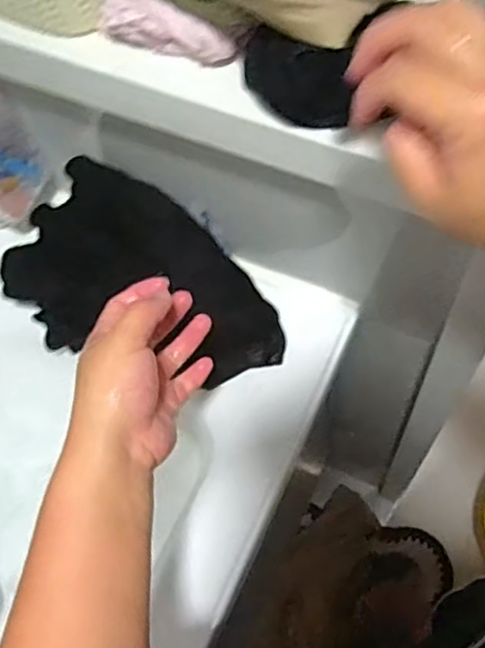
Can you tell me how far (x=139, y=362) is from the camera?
367 mm

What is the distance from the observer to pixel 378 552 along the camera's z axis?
123.9 centimetres

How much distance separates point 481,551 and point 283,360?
905 mm

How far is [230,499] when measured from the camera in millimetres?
575

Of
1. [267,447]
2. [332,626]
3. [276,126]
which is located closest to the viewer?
[276,126]

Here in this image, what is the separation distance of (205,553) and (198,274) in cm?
24.8

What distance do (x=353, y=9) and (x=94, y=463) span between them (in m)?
0.286

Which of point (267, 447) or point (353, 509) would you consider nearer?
point (267, 447)

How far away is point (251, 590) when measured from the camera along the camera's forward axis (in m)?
1.180

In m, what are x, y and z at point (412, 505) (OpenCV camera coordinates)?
(0.366, 0.390, 1.325)

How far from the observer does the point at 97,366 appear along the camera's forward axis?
36.3cm

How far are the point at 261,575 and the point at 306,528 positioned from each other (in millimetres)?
127

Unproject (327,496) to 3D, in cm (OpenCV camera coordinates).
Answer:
(18.1, 36.4, 132.4)

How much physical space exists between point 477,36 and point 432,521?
121.6cm

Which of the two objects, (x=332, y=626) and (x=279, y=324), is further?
(x=332, y=626)

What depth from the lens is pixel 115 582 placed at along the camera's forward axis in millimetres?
325

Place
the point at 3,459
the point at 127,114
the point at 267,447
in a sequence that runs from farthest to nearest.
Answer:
the point at 3,459, the point at 267,447, the point at 127,114

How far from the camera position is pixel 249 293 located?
2.001 feet

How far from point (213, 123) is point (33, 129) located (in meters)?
0.267

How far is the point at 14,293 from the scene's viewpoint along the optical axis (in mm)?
635

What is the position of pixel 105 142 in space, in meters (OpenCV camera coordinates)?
(-0.124, -0.167, 0.608)

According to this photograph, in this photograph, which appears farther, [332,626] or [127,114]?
[332,626]

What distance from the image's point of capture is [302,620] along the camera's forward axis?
118.4 centimetres
